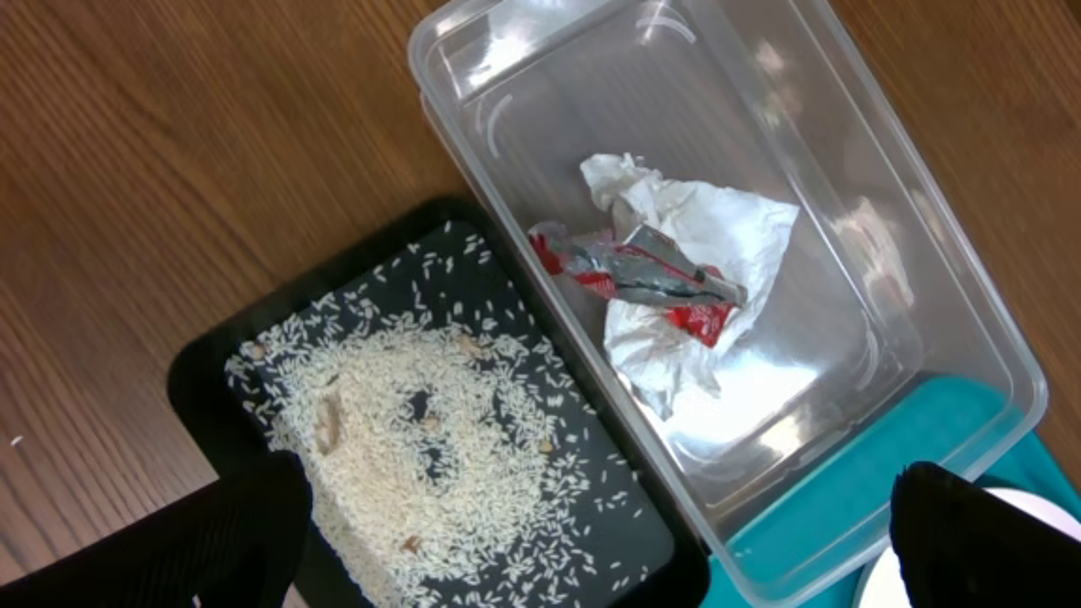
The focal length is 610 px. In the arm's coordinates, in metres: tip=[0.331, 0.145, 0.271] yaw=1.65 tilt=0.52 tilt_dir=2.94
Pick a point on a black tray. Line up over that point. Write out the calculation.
Black tray: at (208, 403)
Where the gripper would land: (528, 346)
Gap right in the picture ≈ -0.178 m
Gap up in the picture ≈ -0.032 m
Picture right, in the arm's axes = (cos(yaw), sin(yaw)) = (cos(1.65), sin(1.65)) = (-0.079, 0.997)
Picture up, in the arm's axes = (-sin(yaw), cos(yaw)) = (-0.997, -0.079)
Move = gap right × picture right + gap up × picture up = -0.178 × (-0.079, 0.997) + (-0.032) × (-0.997, -0.079) = (0.046, -0.175) m
Target = tip + move = (0.331, 0.145) + (0.046, -0.175) = (0.377, -0.030) m
Distance to move = √(0.046² + (-0.175)²) = 0.181 m
Already lined up (within 0.02 m)? 0.181 ≥ 0.02, so no
